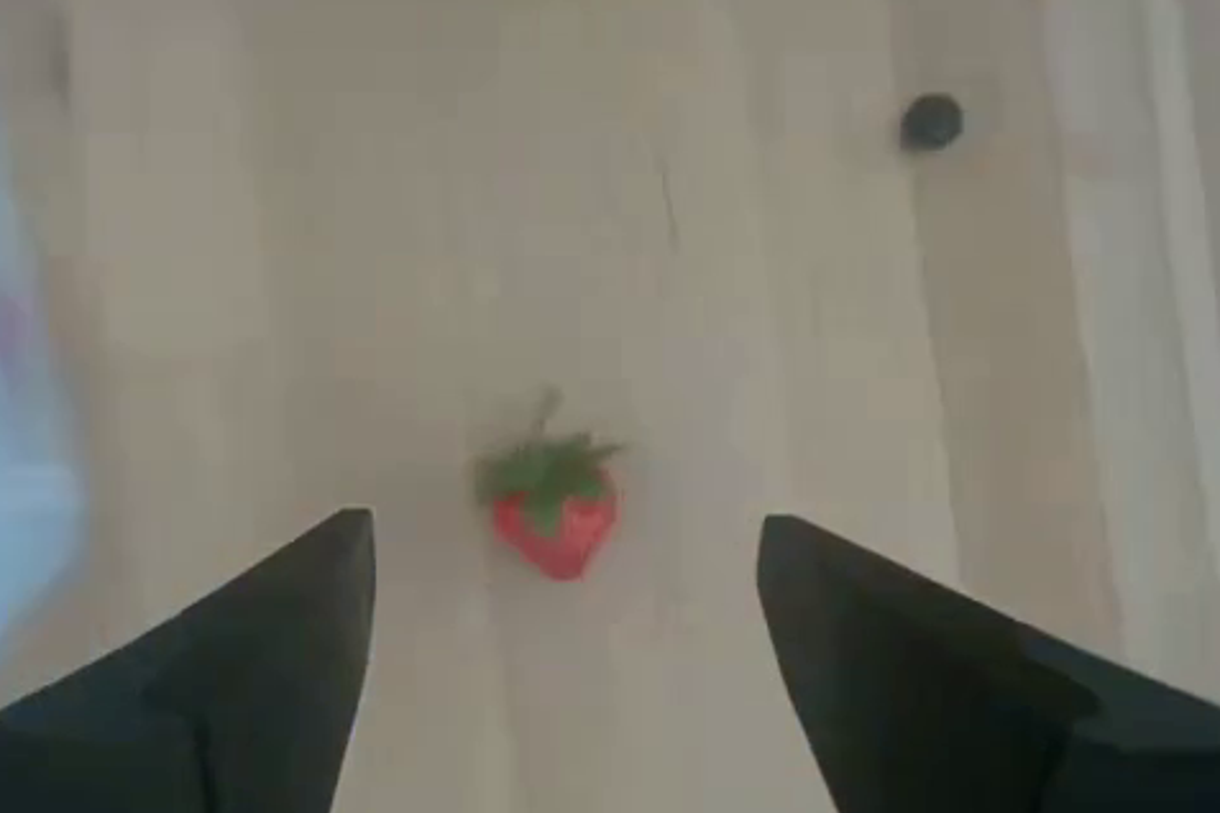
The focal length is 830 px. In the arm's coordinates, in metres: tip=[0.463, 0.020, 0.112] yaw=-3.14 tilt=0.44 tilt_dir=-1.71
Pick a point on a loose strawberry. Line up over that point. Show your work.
Loose strawberry: pixel (553, 512)
Where the gripper would land: (505, 526)
Gap right in the picture ≈ 0.013 m
Gap up in the picture ≈ 0.004 m
Picture right, in the arm's axes = (cos(yaw), sin(yaw)) = (cos(-3.14), sin(-3.14)) = (-1.000, -0.002)
Picture up, in the arm's axes = (-sin(yaw), cos(yaw)) = (0.002, -1.000)
Move = gap right × picture right + gap up × picture up = 0.013 × (-1.000, -0.002) + 0.004 × (0.002, -1.000) = (-0.013, -0.004) m
New position = tip + move = (0.463, 0.020) + (-0.013, -0.004) = (0.450, 0.016) m
Length of the move = √((-0.013)² + (-0.004)²) = 0.014 m
Lined up already (within 0.02 m)? 0.014 < 0.02, so yes
